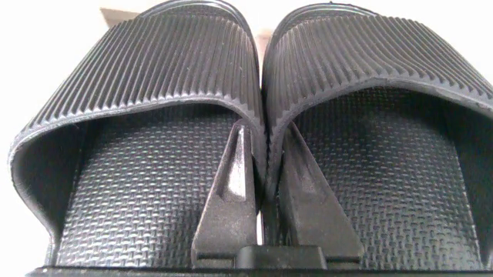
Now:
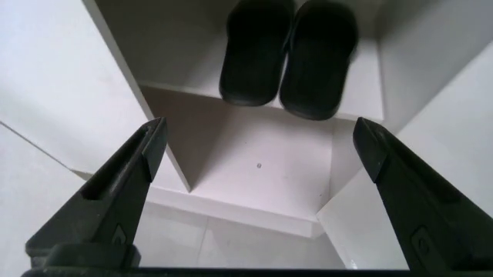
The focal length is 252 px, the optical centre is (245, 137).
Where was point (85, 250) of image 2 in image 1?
on the gripper
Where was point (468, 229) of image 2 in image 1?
on the gripper
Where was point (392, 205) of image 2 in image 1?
on the gripper
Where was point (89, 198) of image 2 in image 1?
on the gripper
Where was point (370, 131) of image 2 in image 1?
on the gripper
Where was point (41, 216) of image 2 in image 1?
out of view
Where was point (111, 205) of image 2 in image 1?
on the gripper
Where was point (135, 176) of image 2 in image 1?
on the gripper
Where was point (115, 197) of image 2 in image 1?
on the gripper
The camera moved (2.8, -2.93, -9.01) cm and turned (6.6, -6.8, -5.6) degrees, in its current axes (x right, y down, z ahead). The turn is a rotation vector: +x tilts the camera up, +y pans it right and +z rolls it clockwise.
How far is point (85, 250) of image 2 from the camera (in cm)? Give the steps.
In image 1: it moves with the camera, so can't triangulate
Depth by eye ≈ 6.0 cm
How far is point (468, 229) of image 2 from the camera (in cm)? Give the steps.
In image 1: it moves with the camera, so can't triangulate
Depth by eye ≈ 6.8 cm
